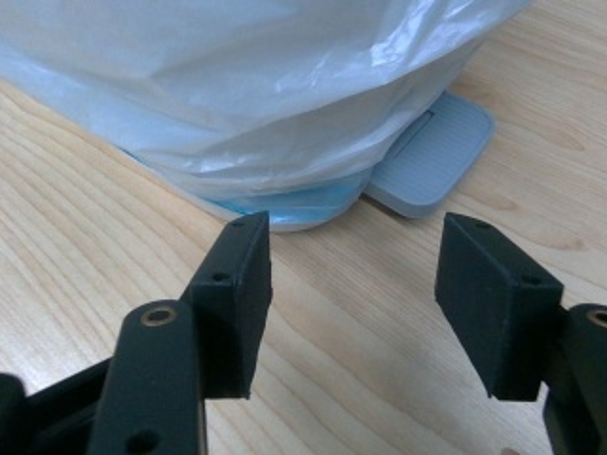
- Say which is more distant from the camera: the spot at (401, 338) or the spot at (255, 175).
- the spot at (401, 338)
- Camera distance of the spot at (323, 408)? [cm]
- about 15.8 cm
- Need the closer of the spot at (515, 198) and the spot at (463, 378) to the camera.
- the spot at (463, 378)
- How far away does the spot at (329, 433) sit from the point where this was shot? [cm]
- about 15.3 cm
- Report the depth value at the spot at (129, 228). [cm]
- about 20.1 cm
